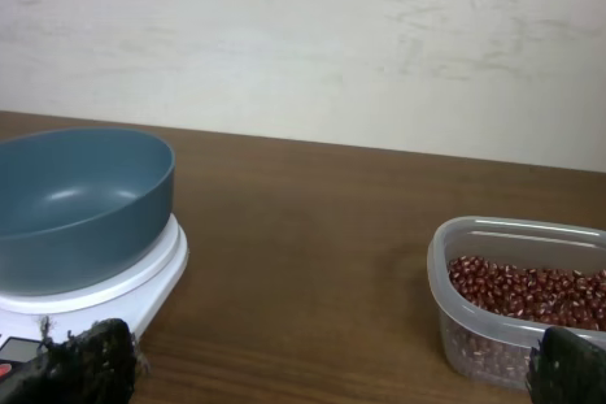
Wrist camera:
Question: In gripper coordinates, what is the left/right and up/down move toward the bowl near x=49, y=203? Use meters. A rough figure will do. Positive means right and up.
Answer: (-0.25, -0.09)

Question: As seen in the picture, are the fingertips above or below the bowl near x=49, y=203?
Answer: below

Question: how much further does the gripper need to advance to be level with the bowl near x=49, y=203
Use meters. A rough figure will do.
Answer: 0.25

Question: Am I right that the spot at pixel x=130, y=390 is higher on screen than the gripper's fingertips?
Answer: no

